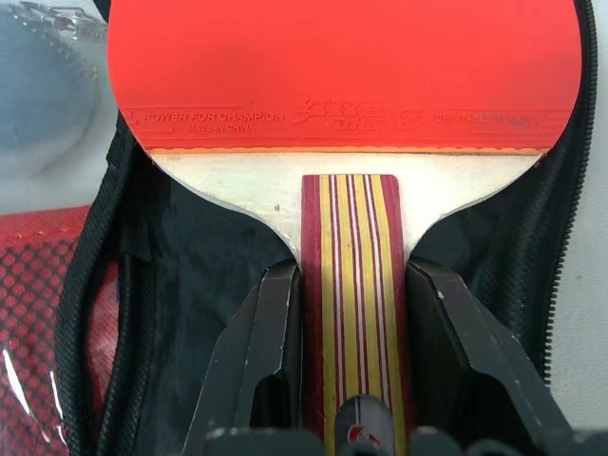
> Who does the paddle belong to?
The photo can't tell me that.
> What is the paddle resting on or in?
It appears to be lying in an open black zippered case.
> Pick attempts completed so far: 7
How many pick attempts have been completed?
7 pick attempts.
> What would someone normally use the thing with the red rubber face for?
It is normally used to hit the ball in table tennis.
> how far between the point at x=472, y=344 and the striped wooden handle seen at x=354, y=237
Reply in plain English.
I'd say 3.7 centimeters.
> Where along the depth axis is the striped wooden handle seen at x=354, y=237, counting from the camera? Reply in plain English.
That's 9.1 centimeters.
